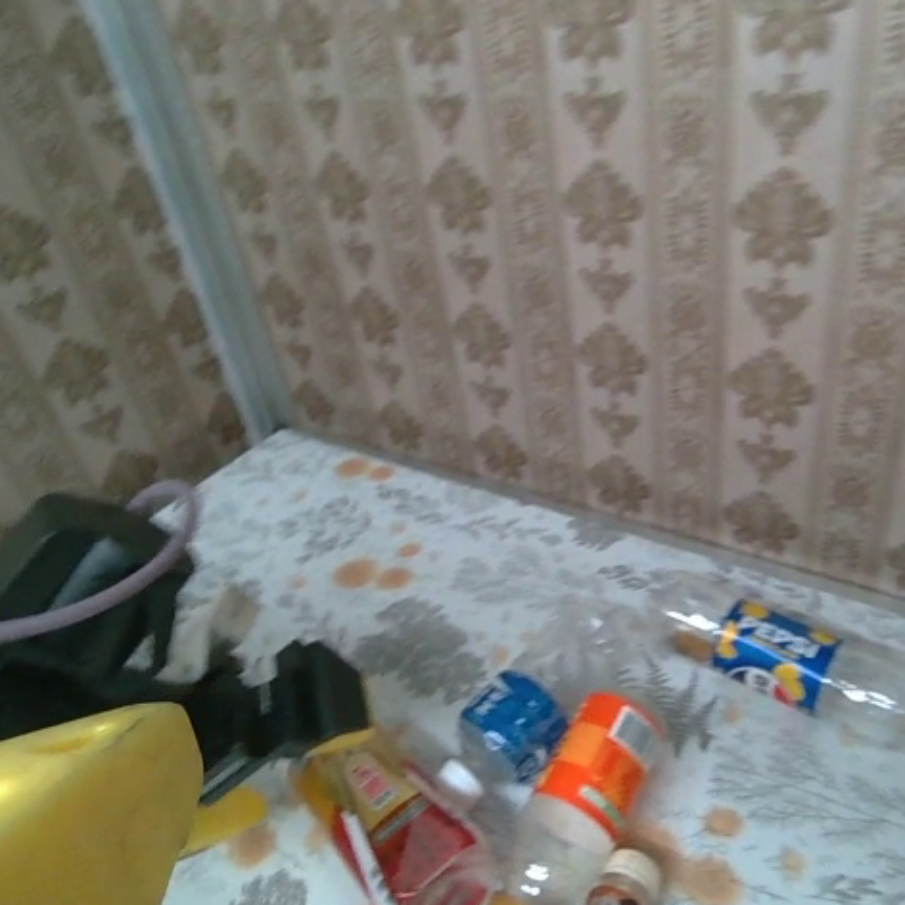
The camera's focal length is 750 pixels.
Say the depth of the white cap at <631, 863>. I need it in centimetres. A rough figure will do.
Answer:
42cm
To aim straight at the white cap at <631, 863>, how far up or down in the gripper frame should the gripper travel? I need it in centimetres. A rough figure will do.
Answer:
32cm down
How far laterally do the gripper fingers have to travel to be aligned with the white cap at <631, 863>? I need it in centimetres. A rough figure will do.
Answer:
4cm right
